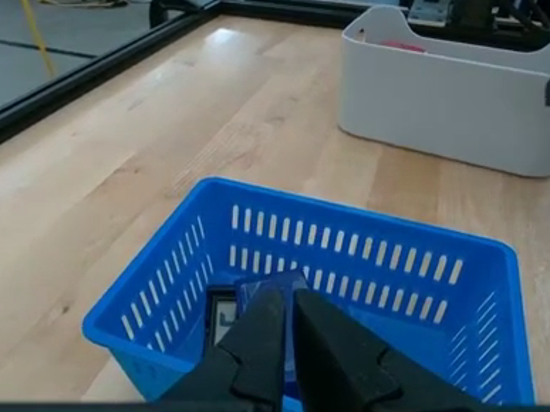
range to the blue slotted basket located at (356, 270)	24.6 cm
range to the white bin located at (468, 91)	35.5 cm
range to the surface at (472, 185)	37.2 cm
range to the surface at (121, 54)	53.8 cm
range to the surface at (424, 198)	35.4 cm
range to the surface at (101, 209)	32.2 cm
